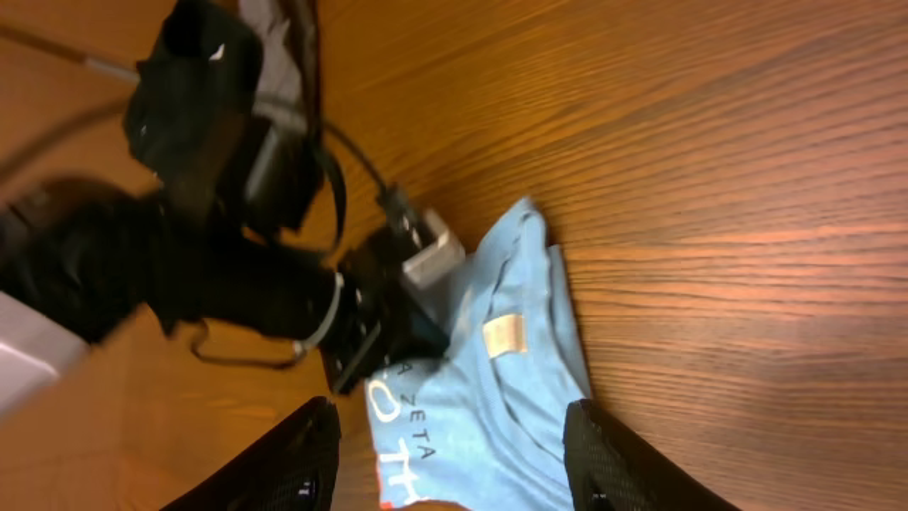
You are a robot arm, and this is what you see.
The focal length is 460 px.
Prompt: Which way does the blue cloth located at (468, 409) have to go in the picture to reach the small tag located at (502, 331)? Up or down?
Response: up

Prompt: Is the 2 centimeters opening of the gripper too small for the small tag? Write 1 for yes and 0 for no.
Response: 1

